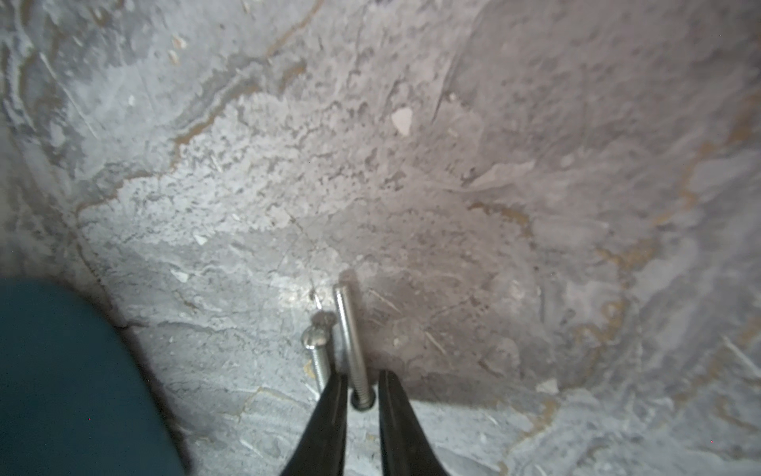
what move, relative to the hand itself, reaches the storage box near x=62, y=371
I need it in centimeters. Left 10.8 cm, then up 0.5 cm, then forward 0.1 cm.
